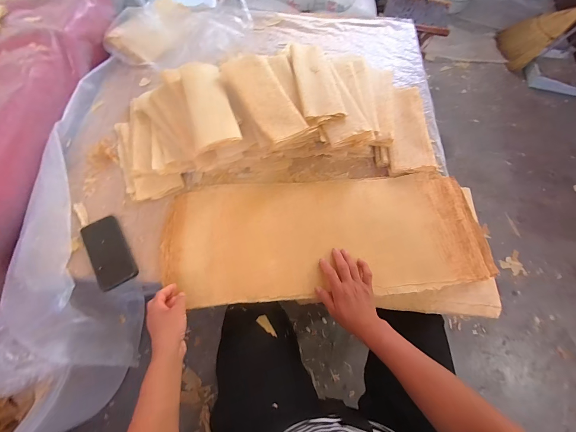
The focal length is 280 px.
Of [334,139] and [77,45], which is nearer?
[334,139]

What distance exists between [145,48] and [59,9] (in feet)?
0.70

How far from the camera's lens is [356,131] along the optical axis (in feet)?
2.18

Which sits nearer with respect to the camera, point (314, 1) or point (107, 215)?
point (107, 215)

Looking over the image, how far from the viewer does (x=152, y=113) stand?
0.74 m

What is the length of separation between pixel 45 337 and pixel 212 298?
342mm

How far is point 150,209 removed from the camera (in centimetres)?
66.6

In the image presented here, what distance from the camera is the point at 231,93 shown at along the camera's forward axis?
680 millimetres

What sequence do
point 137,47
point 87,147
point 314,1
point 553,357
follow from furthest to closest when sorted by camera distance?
1. point 314,1
2. point 553,357
3. point 137,47
4. point 87,147

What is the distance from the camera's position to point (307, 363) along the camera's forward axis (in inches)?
38.78

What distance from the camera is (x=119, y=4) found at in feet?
2.82

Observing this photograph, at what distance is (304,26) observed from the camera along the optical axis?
0.99 meters

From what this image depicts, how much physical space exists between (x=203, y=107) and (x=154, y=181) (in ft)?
0.71

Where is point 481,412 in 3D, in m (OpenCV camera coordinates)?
(0.250, 0.253, 0.360)

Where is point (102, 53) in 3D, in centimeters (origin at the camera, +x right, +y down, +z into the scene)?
(-56.1, -49.2, 84.5)

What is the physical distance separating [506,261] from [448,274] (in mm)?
801

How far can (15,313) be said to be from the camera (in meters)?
0.56

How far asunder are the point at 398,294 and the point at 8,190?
2.858ft

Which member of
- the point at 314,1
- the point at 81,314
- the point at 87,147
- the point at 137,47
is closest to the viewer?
the point at 81,314

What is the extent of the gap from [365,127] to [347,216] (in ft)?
0.72

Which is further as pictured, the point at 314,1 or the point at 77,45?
the point at 314,1

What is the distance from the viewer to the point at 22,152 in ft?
2.13

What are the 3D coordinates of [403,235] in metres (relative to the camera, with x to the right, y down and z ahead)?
(0.269, 0.047, 0.651)
